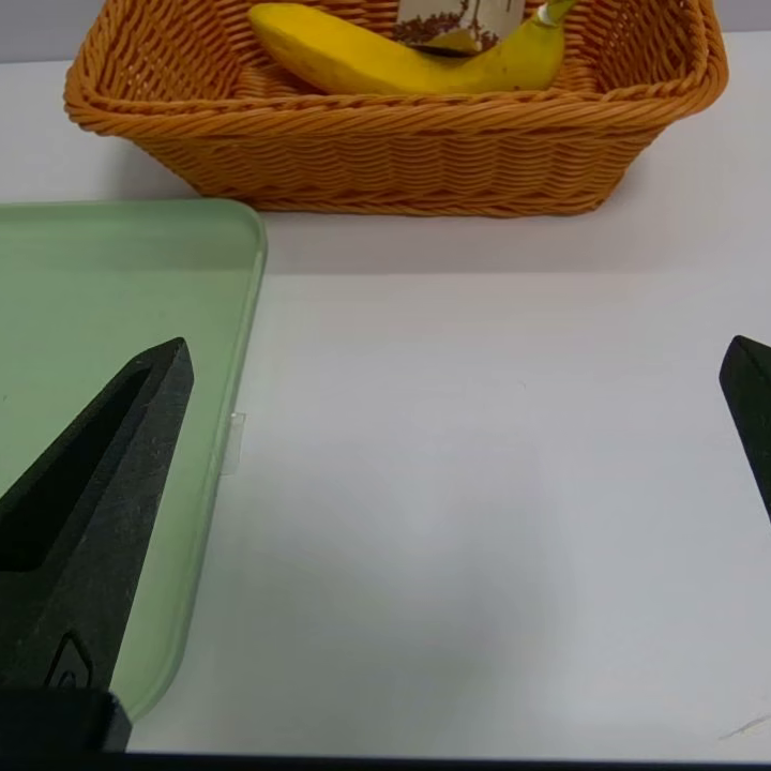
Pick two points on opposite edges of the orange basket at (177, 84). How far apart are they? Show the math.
Real span ≈ 27.2 cm
Opposite edges: (66, 108), (705, 108)
Span in pixels = 705 - 66 = 639 px
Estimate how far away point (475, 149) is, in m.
0.313
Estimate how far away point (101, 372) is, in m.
0.329
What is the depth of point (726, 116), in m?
0.407
